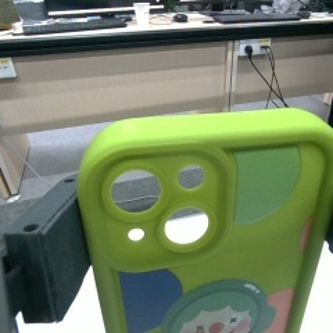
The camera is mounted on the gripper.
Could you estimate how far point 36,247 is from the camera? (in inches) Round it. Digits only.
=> 3
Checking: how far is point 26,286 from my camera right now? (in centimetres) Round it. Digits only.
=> 7
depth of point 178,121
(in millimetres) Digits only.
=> 82
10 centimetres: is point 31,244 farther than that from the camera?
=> no
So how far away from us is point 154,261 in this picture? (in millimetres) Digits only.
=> 90
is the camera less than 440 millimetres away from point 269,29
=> no
